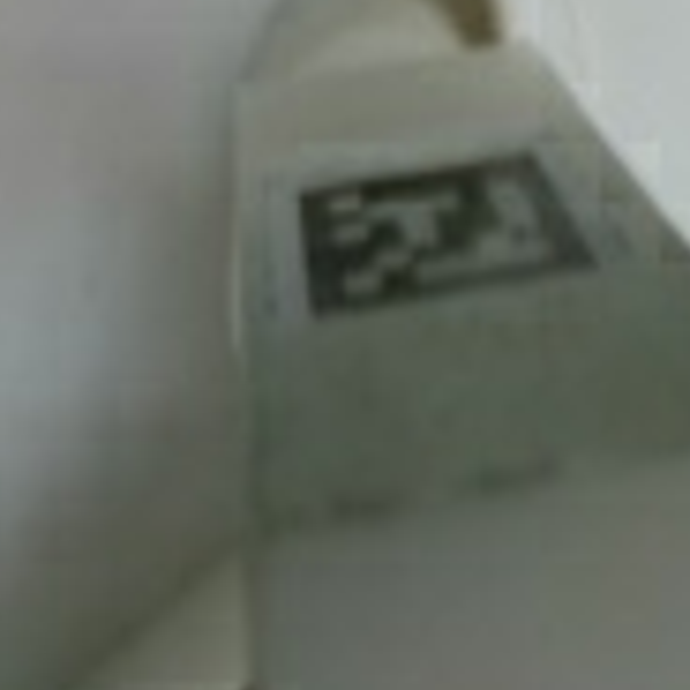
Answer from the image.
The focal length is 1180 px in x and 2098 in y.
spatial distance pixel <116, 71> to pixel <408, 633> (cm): 9.7
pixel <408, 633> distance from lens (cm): 6.3
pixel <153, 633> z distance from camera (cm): 16.1
